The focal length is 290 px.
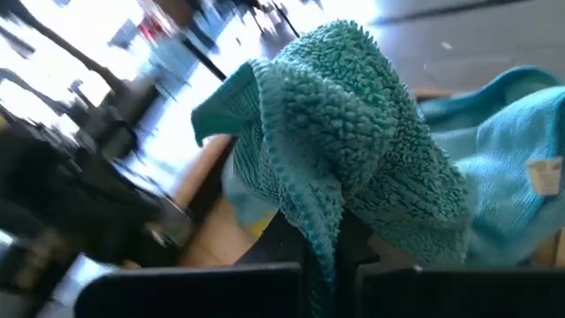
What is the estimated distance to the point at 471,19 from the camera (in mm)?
1478

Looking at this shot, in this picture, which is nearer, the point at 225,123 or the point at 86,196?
the point at 225,123

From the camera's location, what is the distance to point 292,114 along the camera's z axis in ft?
0.274

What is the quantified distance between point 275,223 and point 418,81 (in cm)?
161.1

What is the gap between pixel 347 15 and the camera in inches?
90.33

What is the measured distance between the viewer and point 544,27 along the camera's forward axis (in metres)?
1.218

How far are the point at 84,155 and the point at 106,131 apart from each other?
0.041 m

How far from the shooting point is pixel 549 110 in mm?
176

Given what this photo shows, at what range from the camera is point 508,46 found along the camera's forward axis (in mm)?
1271

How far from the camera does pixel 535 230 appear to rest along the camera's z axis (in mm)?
171

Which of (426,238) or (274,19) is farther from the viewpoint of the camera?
(274,19)

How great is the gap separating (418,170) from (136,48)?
141.42 inches

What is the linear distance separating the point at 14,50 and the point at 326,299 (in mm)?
2886

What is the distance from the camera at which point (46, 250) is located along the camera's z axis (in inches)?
9.80

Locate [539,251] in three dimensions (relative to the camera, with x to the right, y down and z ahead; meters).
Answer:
(0.210, 0.076, 0.237)

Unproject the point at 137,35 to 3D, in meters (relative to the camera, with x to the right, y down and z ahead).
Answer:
(-1.604, -1.322, 3.022)

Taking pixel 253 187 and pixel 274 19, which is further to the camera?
pixel 274 19

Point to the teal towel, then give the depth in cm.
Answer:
(328, 191), 8.4 cm
